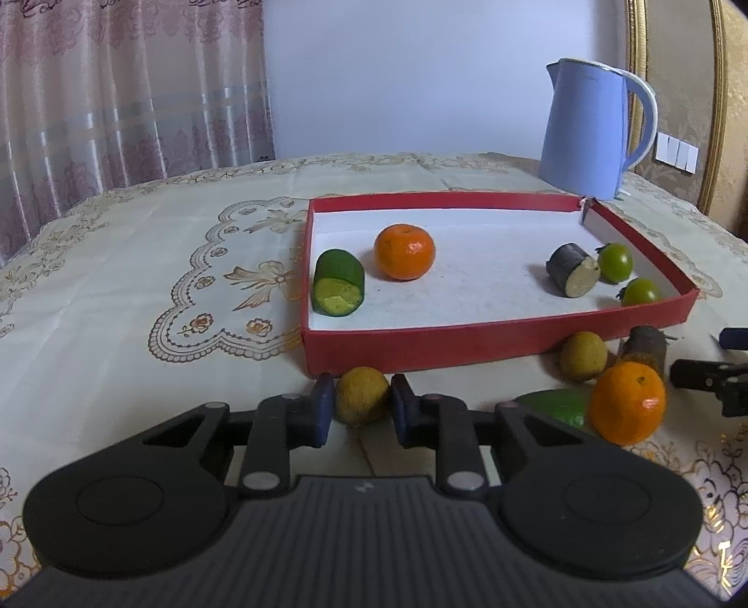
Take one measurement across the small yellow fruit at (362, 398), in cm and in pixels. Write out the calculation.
Physical span ≈ 2.5 cm
Edges: (362, 366), (362, 425)
Span in the image = 425 − 366 = 59 px
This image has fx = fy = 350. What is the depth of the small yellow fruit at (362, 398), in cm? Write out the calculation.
Distance = focal length × physical span ÷ span in the image = 350 × 2.5 ÷ 59 = 14.8 cm
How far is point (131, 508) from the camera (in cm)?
4.4
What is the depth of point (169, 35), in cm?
62.8
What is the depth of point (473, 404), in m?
0.162
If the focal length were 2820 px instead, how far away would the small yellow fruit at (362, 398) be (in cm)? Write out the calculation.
Distance = focal length × physical span ÷ span in the image = 2820 × 2.5 ÷ 59 = 119.5 cm
